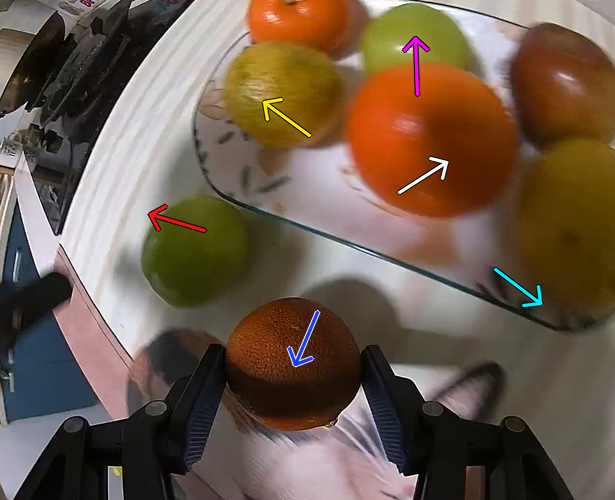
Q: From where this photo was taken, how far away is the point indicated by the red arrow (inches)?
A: Roughly 8.2 inches
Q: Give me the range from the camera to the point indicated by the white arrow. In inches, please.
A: Roughly 3.1 inches
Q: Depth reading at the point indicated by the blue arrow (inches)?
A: Roughly 3.6 inches
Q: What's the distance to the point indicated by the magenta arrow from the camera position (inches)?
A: Roughly 3.6 inches
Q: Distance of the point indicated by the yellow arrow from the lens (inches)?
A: Roughly 4.3 inches
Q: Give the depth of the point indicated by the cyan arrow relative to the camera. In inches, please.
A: Roughly 3.4 inches
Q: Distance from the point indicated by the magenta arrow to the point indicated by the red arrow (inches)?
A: Roughly 8.3 inches
